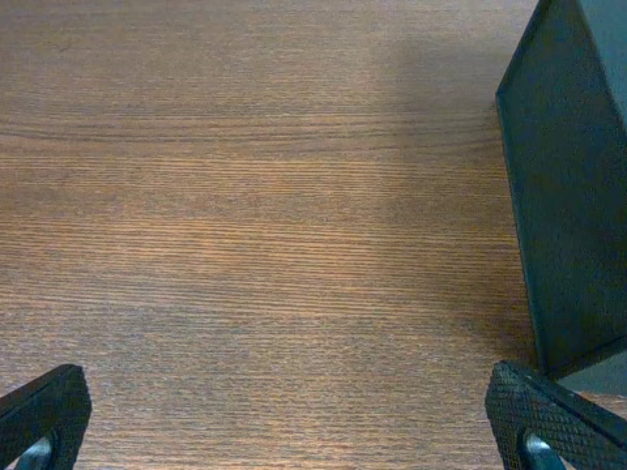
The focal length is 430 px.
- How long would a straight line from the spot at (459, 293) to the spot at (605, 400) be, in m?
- Best guess: 0.073 m.
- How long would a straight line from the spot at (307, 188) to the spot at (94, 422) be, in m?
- Best guess: 0.156 m.
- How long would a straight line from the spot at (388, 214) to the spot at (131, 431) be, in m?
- Best guess: 0.163 m.
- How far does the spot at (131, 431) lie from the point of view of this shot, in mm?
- Approximately 177 mm.
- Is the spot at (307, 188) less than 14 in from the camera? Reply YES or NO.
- YES
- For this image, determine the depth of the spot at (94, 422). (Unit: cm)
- About 17.8 cm from the camera.
